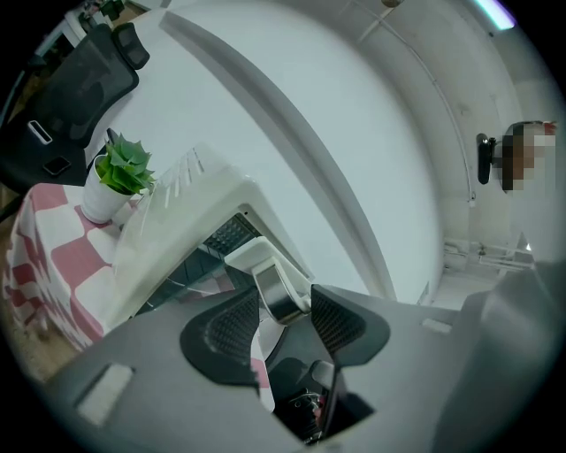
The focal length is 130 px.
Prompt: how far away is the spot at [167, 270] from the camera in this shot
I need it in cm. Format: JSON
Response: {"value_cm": 8.9}

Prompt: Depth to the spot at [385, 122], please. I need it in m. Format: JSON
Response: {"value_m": 0.733}

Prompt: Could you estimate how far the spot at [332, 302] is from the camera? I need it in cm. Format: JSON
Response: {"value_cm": 6.5}

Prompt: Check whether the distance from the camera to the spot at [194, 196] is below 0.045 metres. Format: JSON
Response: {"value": false}

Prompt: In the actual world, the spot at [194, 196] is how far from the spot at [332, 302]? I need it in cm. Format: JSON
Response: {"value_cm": 11.9}

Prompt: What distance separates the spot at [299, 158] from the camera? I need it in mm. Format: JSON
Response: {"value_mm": 710}

